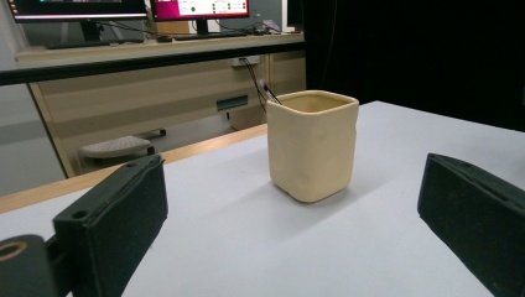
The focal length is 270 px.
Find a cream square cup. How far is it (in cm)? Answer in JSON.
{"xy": [312, 123], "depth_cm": 25.7}
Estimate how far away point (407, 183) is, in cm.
33.4
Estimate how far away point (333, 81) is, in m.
1.504
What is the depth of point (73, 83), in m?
1.154
